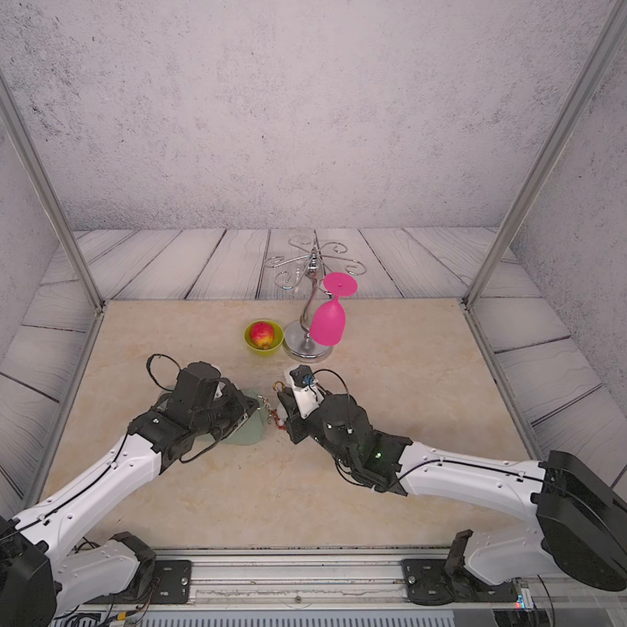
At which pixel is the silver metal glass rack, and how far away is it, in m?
(312, 256), 0.906 m
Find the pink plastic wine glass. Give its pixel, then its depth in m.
(328, 320), 0.911 m
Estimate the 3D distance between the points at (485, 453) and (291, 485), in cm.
46.2
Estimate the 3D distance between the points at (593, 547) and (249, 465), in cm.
62.0
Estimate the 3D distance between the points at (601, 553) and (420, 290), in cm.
92.2
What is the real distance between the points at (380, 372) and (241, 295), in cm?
48.8
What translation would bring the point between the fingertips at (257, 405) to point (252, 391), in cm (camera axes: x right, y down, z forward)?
-1.1, -2.7, 0.5
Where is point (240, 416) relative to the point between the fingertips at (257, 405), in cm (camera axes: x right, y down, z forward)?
-2.9, 0.1, -10.3
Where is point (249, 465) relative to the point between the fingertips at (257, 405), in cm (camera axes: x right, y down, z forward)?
-2.0, 15.5, 9.3
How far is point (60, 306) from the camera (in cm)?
106.6
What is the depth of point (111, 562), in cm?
58.7
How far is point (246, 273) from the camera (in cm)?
119.3
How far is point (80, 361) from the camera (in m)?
1.150
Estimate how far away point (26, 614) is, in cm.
39.8
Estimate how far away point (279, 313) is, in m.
1.204
